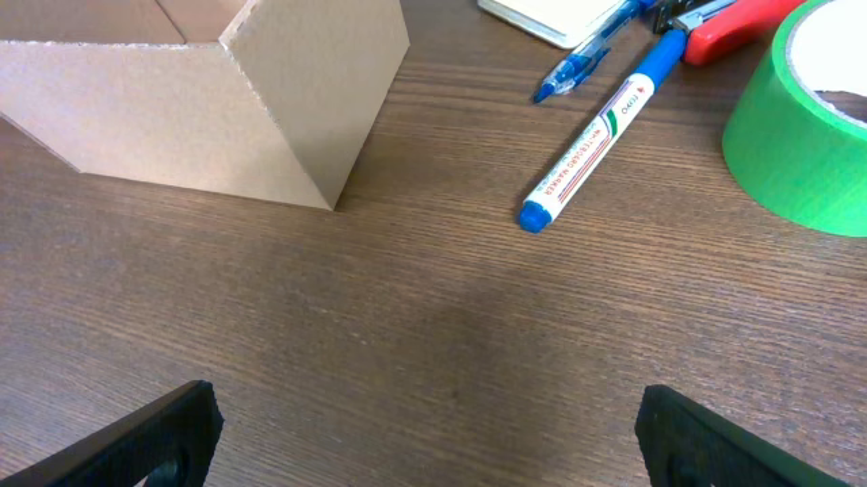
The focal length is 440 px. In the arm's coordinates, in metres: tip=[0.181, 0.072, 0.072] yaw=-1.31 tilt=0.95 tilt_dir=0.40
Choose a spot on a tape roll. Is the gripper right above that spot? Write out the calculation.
Tape roll: at (793, 141)
Going straight down, the gripper lands at: (471, 440)
Gap right in the image ≈ 0.129 m
Gap up in the image ≈ 0.099 m
Image right, in the arm's axes = (cos(yaw), sin(yaw)) = (cos(-1.31), sin(-1.31)) = (0.258, -0.966)
Image up, in the arm's axes = (-sin(yaw), cos(yaw)) = (0.966, 0.258)
Move = gap right * image right + gap up * image up = 0.129 * (0.258, -0.966) + 0.099 * (0.966, 0.258) = (0.129, -0.099) m
New position = tip + move = (0.181, 0.072) + (0.129, -0.099) = (0.310, -0.027) m
Distance to move = sqrt(0.129^2 + (-0.099)^2) = 0.163 m
Lined up (within 0.02 m)? 0.163 >= 0.02, so no
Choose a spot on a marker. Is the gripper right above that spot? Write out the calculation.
Marker: at (546, 202)
Going straight down, the gripper lands at: (471, 440)
Gap right in the image ≈ 0.039 m
Gap up in the image ≈ 0.095 m
Image right, in the arm's axes = (cos(yaw), sin(yaw)) = (cos(-1.31), sin(-1.31)) = (0.258, -0.966)
Image up, in the arm's axes = (-sin(yaw), cos(yaw)) = (0.966, 0.258)
Move = gap right * image right + gap up * image up = 0.039 * (0.258, -0.966) + 0.095 * (0.966, 0.258) = (0.102, -0.013) m
New position = tip + move = (0.181, 0.072) + (0.102, -0.013) = (0.283, 0.059) m
Distance to move = sqrt(0.102^2 + (-0.013)^2) = 0.103 m
Lined up (within 0.02 m)? 0.103 >= 0.02, so no
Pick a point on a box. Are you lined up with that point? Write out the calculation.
Box: at (212, 95)
Going straight down, the gripper lands at: (471, 440)
Gap right in the image ≈ -0.089 m
Gap up in the image ≈ 0.117 m
Image right, in the arm's axes = (cos(yaw), sin(yaw)) = (cos(-1.31), sin(-1.31)) = (0.258, -0.966)
Image up, in the arm's axes = (-sin(yaw), cos(yaw)) = (0.966, 0.258)
Move = gap right * image right + gap up * image up = -0.089 * (0.258, -0.966) + 0.117 * (0.966, 0.258) = (0.090, 0.116) m
New position = tip + move = (0.181, 0.072) + (0.090, 0.116) = (0.271, 0.188) m
Distance to move = sqrt(0.090^2 + 0.116^2) = 0.147 m
Lined up (within 0.02 m)? 0.147 >= 0.02, so no
